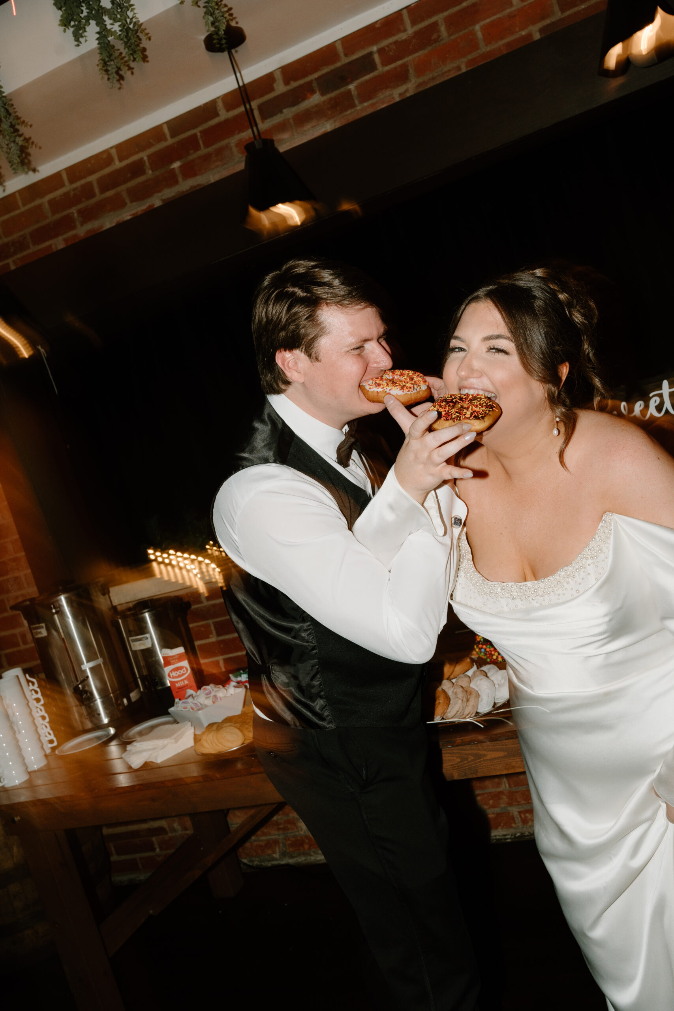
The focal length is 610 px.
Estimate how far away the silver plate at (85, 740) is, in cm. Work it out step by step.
Endpoints: (55, 752), (115, 729)
Actual size ≈ 29.0 cm
Size in the image = √((115 − 55)² + (752 − 729)²) = 64 px
Depth = focal length × actual size / size in the image = 610 × 29.0 / 64 = 276.4 cm
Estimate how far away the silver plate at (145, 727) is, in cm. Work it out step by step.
Endpoints: (122, 739), (171, 716)
Actual size ≈ 24.6 cm
Size in the image = √((171 − 122)² + (739 − 716)²) = 54 px
Depth = focal length × actual size / size in the image = 610 × 24.6 / 54 = 277.9 cm
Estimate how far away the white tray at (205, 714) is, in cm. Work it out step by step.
Endpoints: (169, 713), (245, 691)
Actual size ≈ 33.4 cm
Size in the image = √((245 − 169)² + (713 − 691)²) = 79 px
Depth = focal length × actual size / size in the image = 610 × 33.4 / 79 = 257.9 cm
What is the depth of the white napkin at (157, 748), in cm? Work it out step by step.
Endpoints: (127, 762), (193, 727)
Actual size ≈ 30.4 cm
Size in the image = √((193 − 127)² + (762 − 727)²) = 75 px
Depth = focal length × actual size / size in the image = 610 × 30.4 / 75 = 247.3 cm
